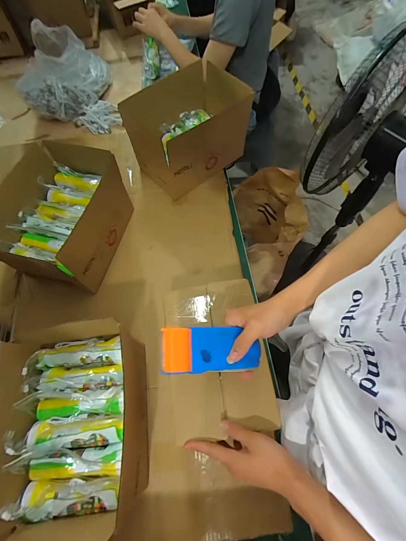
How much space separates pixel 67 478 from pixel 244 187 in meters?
1.02

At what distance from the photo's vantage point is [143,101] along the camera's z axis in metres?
0.70

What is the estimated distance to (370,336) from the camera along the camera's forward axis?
23.9 cm

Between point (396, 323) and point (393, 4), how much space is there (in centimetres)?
239.1

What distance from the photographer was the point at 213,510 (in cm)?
49.1

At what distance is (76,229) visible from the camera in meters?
0.57

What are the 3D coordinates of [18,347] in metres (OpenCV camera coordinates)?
(-0.317, 0.132, 0.468)

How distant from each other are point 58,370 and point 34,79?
0.91m

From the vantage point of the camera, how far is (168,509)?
486 millimetres

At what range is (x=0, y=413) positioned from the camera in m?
0.43

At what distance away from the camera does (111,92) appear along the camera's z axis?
0.99m

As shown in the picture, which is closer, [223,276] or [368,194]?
[223,276]

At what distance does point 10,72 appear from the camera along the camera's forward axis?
1121mm

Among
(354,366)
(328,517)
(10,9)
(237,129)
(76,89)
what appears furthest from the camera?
(10,9)

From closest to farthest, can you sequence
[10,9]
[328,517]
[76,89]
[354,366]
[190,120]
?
[354,366]
[328,517]
[190,120]
[76,89]
[10,9]

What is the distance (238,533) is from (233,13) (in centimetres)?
122.5

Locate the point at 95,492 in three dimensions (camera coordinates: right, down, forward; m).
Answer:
(-0.163, 0.337, 0.413)

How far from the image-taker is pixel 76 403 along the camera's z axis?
0.47 metres

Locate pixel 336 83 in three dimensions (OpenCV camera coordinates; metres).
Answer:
(1.022, -1.435, 2.096)

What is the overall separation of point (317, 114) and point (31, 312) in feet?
7.32

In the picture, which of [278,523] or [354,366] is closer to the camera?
[354,366]

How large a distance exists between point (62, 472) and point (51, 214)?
0.52m

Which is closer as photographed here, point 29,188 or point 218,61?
point 29,188
